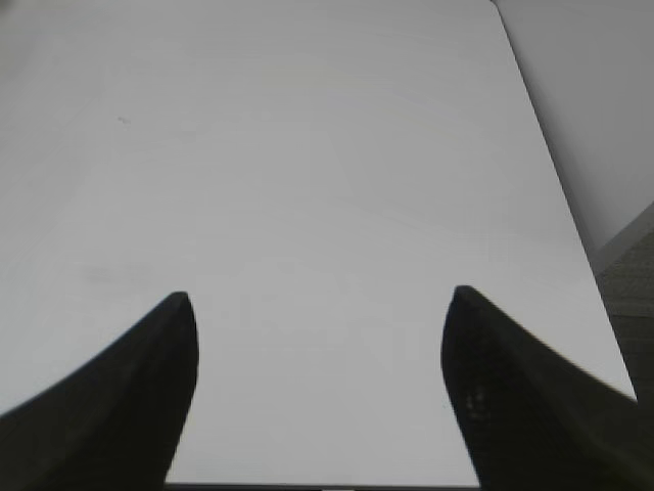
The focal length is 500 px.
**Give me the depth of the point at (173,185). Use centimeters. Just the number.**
40.8

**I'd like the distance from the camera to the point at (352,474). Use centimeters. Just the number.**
30.3

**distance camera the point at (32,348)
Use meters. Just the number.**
0.320

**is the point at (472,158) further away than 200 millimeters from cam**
yes

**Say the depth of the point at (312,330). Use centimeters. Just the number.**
35.1

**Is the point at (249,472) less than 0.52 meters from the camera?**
yes

